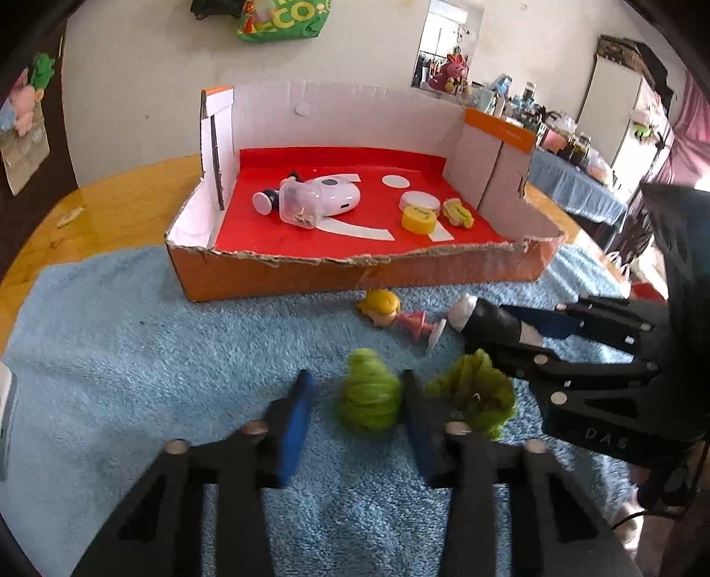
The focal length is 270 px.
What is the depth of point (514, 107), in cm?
89.2
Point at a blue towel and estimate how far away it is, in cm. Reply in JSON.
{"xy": [132, 355], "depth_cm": 11.6}
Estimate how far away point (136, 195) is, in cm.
24.1
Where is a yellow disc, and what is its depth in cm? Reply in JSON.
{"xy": [418, 220], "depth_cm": 21.1}
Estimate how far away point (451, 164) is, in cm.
30.9
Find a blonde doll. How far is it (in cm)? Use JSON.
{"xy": [394, 315], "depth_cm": 14.7}
